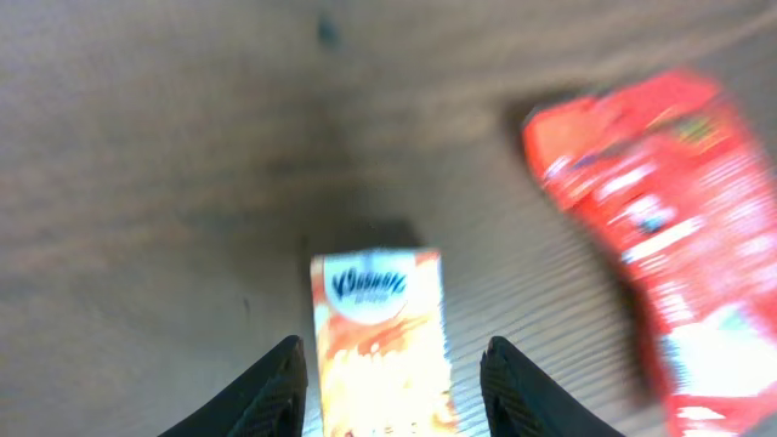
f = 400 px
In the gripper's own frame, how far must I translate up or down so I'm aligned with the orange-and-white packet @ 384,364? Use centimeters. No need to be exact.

Down: 4cm.

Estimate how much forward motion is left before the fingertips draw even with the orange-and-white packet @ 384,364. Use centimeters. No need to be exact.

4cm.

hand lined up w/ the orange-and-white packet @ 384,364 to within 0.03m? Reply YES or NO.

NO.

